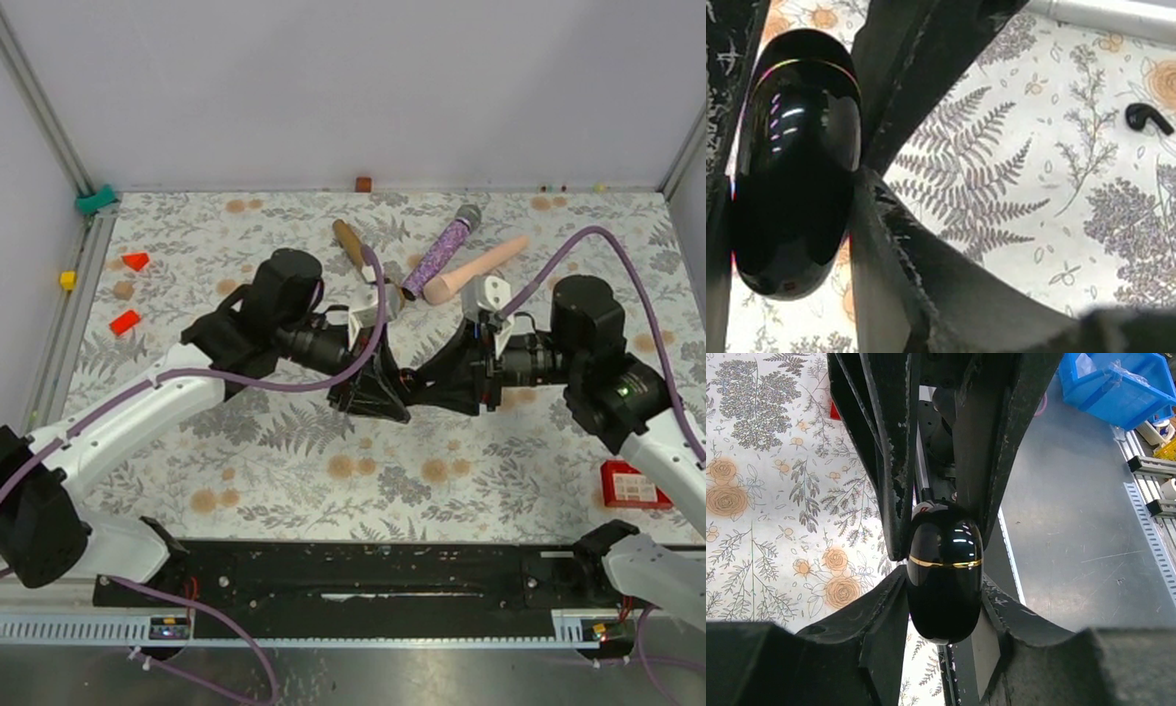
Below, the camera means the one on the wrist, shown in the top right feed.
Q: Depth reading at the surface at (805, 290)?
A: Around 14.2 cm.
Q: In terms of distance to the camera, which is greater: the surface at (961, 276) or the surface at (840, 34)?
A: The farther one is the surface at (840, 34).
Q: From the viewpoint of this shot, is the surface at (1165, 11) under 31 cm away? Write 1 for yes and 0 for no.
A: 0
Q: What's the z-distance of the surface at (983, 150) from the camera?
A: It's 47.2 cm away.
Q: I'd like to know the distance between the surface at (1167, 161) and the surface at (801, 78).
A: Best guess: 38.6 cm.
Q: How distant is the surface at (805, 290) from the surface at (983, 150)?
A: Approximately 33.7 cm.
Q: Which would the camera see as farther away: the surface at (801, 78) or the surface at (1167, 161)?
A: The surface at (1167, 161) is further away.
